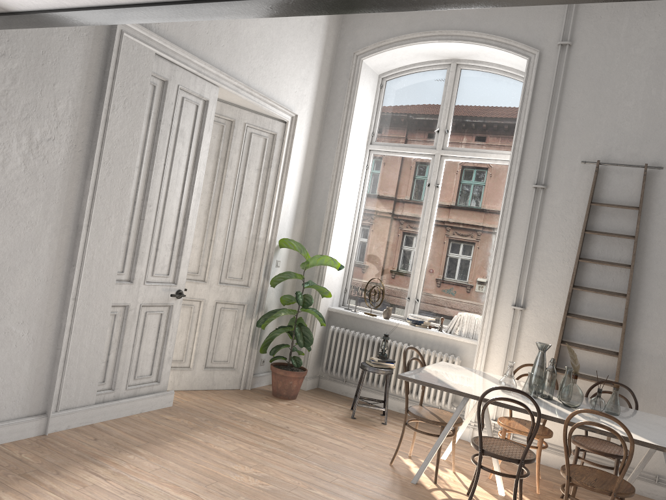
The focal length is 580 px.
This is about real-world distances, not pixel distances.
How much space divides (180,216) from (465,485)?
123 inches

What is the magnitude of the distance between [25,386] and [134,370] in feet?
3.22

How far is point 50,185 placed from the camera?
374cm

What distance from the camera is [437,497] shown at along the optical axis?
4.06m

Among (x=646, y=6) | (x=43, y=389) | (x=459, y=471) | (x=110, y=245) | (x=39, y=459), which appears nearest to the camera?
(x=39, y=459)

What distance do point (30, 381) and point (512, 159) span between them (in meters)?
4.50

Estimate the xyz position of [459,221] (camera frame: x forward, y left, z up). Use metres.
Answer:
(6.30, -1.38, 0.37)

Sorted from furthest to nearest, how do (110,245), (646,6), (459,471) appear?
(646,6)
(459,471)
(110,245)

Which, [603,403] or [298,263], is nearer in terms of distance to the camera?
[603,403]

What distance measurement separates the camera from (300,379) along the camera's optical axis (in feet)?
19.5

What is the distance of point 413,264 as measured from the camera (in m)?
6.49

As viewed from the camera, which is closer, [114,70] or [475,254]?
[114,70]

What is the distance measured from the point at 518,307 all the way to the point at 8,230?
4.22 meters

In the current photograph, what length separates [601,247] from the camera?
5171 millimetres

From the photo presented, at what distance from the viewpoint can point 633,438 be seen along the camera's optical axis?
3484 millimetres

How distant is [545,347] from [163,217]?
317 centimetres

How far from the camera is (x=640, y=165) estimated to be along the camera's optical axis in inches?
200

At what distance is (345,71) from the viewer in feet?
21.4

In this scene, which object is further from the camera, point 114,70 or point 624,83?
point 624,83

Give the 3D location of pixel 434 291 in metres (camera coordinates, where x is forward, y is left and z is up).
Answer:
(6.37, -1.12, -0.41)

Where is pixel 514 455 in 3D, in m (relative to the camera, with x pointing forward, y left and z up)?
(3.86, -1.22, -1.34)

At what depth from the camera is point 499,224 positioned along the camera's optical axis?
5.58 m

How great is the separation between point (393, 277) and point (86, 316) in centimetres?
349
